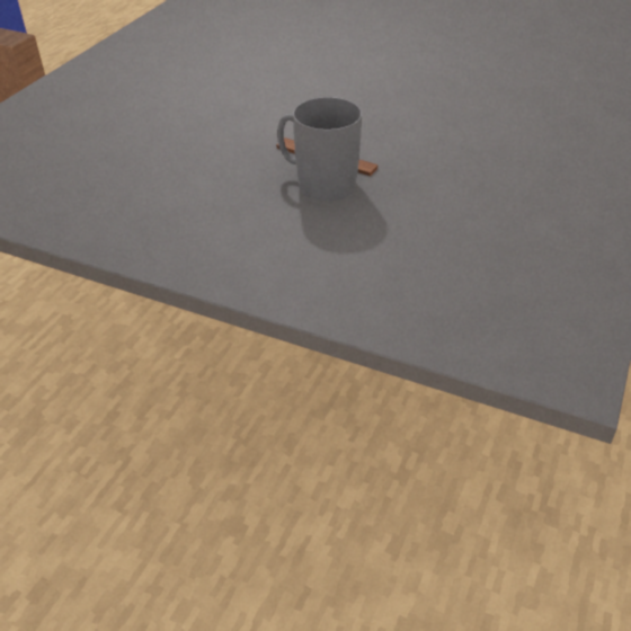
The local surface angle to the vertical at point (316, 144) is 1 degree.
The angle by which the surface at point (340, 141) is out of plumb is 1 degree.
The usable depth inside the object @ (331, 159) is 114 mm.
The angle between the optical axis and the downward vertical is 47 degrees.
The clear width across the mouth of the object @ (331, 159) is 94 mm.
